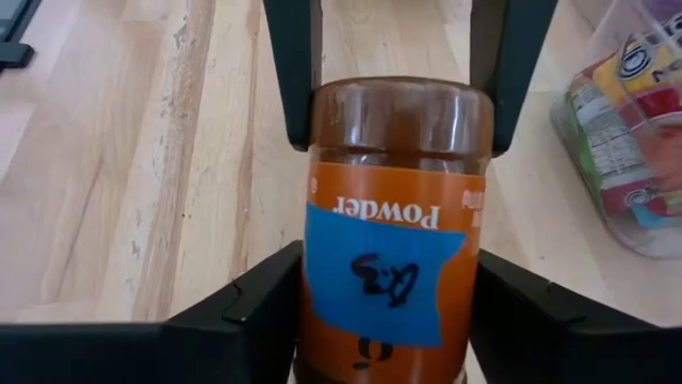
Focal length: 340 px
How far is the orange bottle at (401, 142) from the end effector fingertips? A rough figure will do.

approx. 5 cm

